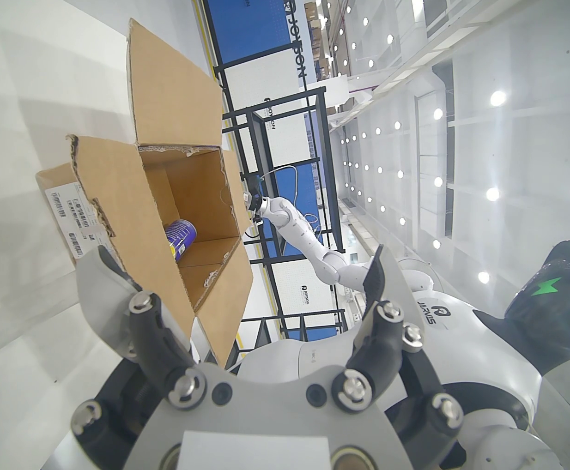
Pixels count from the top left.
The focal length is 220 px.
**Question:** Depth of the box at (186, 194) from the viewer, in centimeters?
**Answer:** Somewhere near 53.9 centimeters.

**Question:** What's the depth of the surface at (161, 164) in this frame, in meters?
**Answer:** 0.504 meters, roughly.

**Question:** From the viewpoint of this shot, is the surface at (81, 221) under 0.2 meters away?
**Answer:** no

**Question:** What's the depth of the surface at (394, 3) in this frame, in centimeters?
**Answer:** The surface at (394, 3) sits about 395.5 centimeters away.

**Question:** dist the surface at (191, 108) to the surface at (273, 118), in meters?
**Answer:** It's about 1.179 meters.

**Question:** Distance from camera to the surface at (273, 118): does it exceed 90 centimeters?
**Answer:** yes

